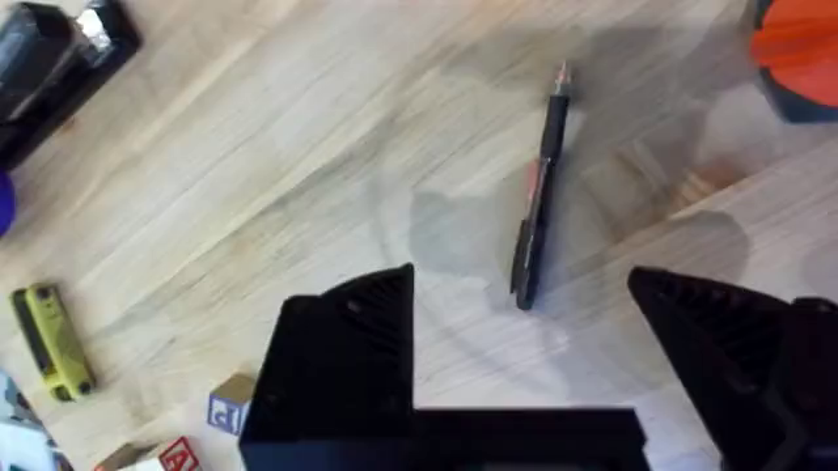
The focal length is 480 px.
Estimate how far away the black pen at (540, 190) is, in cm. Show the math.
Physical size ≈ 14.3 cm
Edge pixels: (519, 307), (563, 63)
Size in the image = √((563 − 519)² + (307 − 63)²) = 248 px
Distance = focal length × physical size / size in the image = 480 × 14.3 / 248 = 27.7 cm
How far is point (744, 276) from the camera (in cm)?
26.0
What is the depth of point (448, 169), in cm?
29.6
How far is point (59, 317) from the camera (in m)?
0.424
